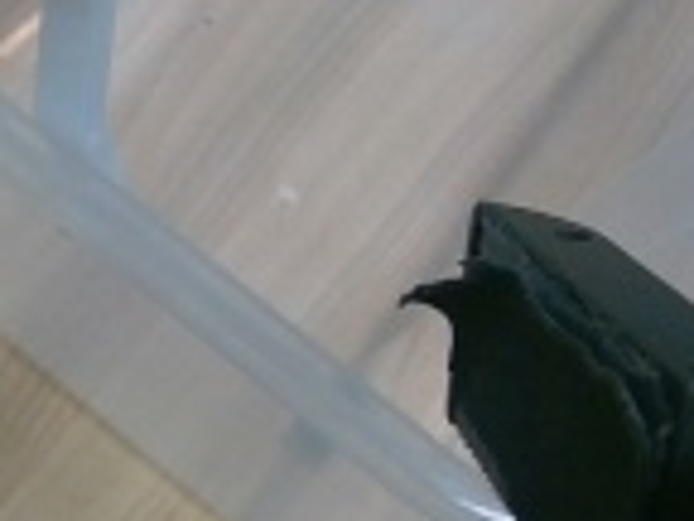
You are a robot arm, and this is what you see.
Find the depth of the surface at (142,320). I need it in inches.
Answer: The surface at (142,320) sits about 9.5 inches away.
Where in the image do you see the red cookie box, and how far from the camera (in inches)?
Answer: I'd need a view that shows the red cookie box, and this one doesn't.
